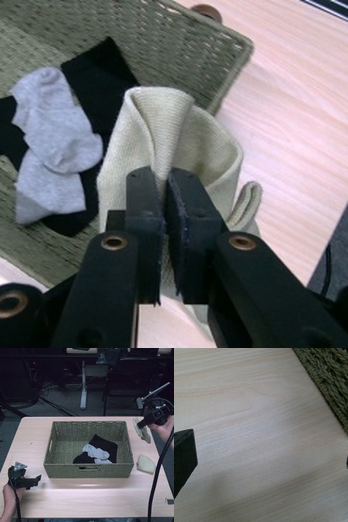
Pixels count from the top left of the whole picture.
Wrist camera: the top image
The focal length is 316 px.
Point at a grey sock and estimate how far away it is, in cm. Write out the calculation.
Position in the image: (49, 131)
Edges: (54, 67), (60, 213)
Span in pixels = √((60 − 54)² + (213 − 67)²) = 146 px
Real span ≈ 17.6 cm
Distance from the camera = focal length × real span ÷ span in pixels = 316 × 17.6 ÷ 146 = 38.1 cm
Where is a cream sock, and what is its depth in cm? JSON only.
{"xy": [173, 138], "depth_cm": 11.7}
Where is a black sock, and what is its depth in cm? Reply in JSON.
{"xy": [96, 74], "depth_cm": 38.3}
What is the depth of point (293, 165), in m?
0.360
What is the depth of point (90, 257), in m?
0.068
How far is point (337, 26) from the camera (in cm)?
38.6
